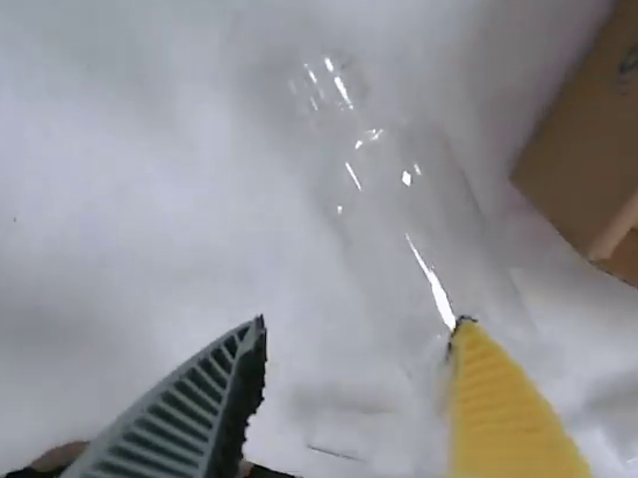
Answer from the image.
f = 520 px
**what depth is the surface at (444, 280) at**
Around 18.5 cm

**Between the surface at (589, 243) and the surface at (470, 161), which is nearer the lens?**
The surface at (589, 243)

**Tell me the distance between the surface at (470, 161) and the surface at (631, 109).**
Around 4.9 cm

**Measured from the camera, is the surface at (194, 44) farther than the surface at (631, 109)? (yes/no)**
Yes

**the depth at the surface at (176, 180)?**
Around 16.5 cm

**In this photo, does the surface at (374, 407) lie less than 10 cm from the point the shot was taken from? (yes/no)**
No

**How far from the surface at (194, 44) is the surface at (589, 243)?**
Around 11.5 cm

